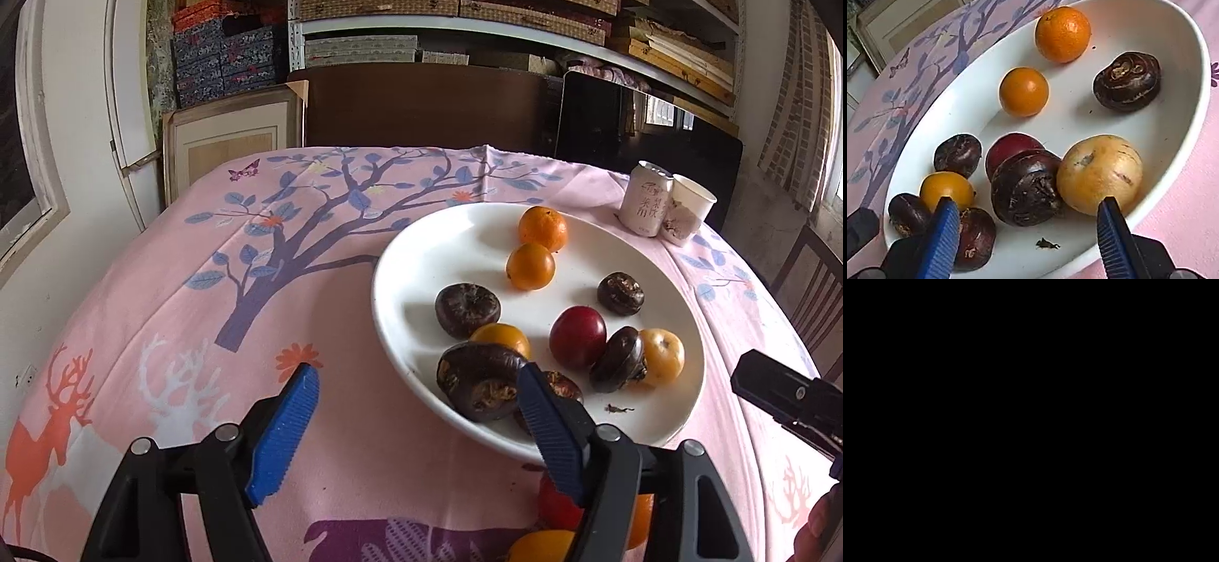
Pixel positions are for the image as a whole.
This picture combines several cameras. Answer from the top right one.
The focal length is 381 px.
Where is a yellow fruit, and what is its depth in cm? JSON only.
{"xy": [1100, 172], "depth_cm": 16.7}
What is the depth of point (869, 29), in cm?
142.6
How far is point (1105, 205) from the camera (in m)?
0.115
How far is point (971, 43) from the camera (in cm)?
51.0
